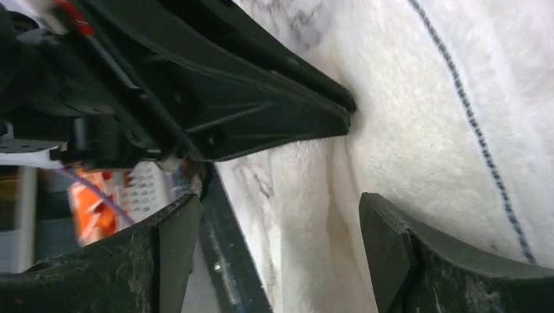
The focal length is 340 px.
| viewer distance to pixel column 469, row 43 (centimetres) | 10.7 |
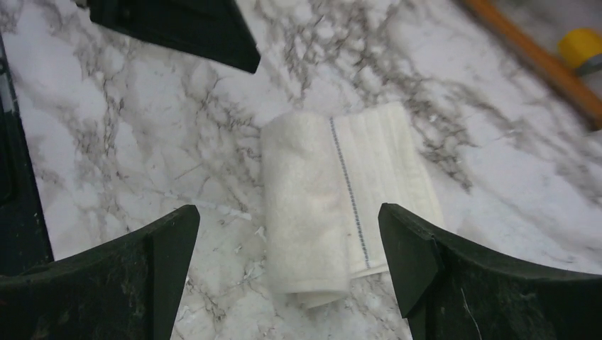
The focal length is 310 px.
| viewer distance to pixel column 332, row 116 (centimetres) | 33.9 |
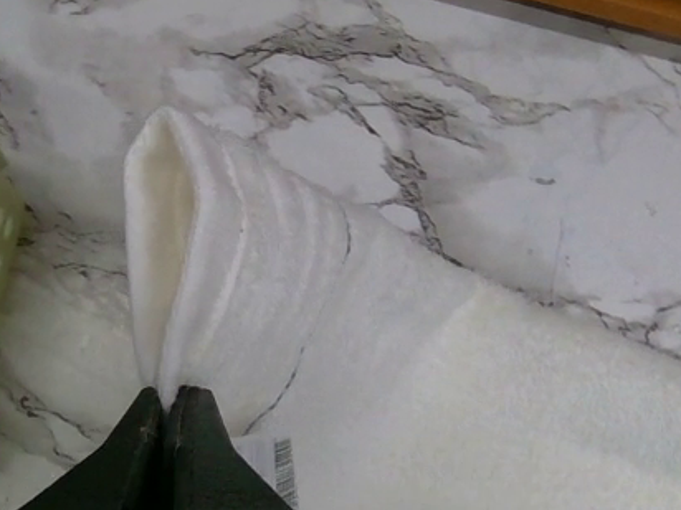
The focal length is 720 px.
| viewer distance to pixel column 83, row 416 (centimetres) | 26.3 |
